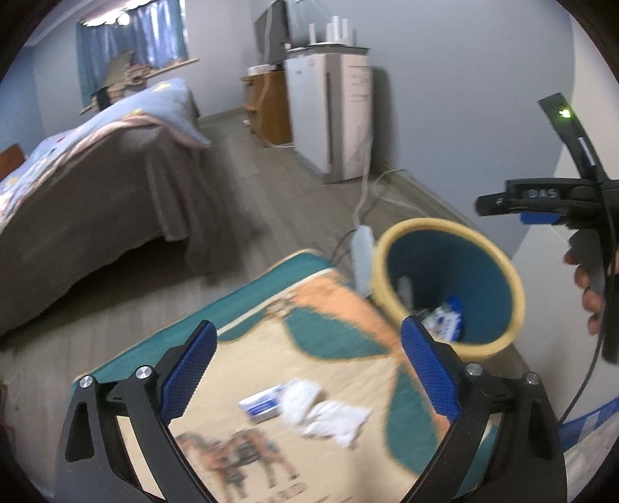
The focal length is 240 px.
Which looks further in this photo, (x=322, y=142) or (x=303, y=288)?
(x=322, y=142)

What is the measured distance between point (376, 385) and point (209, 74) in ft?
10.425

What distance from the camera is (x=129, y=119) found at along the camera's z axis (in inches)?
15.90

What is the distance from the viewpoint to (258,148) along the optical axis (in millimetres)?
1416

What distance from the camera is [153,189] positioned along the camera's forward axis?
481 millimetres

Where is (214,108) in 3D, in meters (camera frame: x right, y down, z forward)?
(-1.187, -1.811, 2.368)

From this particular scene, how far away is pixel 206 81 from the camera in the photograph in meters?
2.077

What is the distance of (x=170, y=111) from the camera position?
0.494 m

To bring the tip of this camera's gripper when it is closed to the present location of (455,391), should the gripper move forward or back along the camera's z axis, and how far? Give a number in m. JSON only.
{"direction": "back", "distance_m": 0.073}

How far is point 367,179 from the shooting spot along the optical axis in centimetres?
101.5

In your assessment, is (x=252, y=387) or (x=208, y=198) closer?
(x=252, y=387)

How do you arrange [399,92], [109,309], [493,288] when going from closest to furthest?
1. [493,288]
2. [109,309]
3. [399,92]

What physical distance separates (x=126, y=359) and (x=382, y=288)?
14.91 inches

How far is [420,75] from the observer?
575 millimetres

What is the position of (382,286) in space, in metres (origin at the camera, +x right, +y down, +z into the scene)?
(0.089, 0.039, 0.284)

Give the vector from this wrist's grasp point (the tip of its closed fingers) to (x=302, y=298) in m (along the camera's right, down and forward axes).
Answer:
(-0.010, 0.024, 0.187)

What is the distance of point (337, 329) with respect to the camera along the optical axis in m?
0.284

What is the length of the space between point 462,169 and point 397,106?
0.369 meters

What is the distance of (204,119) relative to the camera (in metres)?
2.404

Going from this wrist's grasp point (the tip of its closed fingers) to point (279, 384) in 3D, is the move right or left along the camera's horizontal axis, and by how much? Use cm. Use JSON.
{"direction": "left", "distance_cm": 3.5}

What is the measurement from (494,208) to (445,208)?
2.258 feet

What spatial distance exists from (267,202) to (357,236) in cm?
43.3

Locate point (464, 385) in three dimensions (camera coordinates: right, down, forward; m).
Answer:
(0.052, 0.043, 0.058)

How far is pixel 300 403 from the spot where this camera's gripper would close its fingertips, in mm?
145

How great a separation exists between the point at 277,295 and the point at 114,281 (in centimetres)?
77.8

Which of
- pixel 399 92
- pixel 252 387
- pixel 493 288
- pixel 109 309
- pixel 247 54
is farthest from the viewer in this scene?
pixel 247 54
